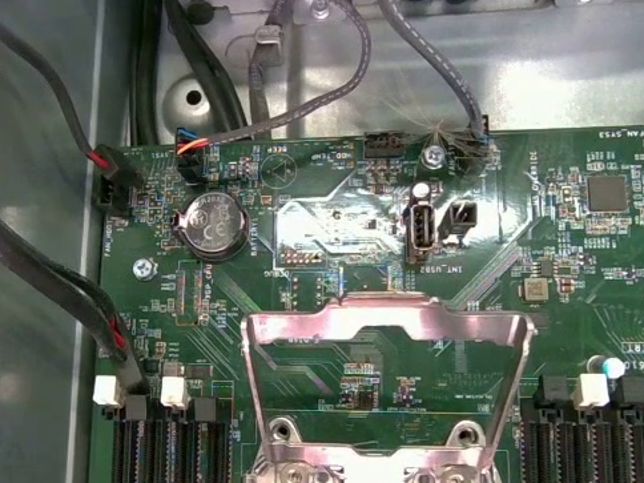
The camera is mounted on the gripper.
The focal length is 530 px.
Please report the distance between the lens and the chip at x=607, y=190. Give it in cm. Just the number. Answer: 16
